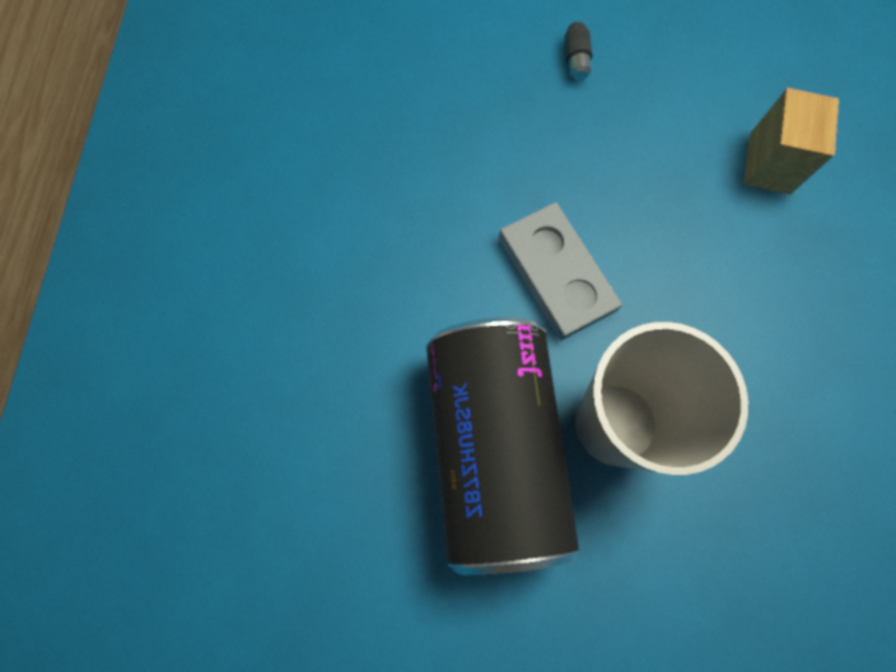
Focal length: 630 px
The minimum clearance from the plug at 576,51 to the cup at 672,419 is 21 centimetres.
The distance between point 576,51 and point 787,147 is 15 centimetres.
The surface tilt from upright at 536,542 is 75°.
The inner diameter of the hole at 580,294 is 2 centimetres.
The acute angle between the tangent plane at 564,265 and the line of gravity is 90°.
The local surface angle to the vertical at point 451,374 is 48°.
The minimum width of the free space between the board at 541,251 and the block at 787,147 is 12 centimetres.
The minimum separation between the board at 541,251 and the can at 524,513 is 2 centimetres.
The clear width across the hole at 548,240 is 2 centimetres.
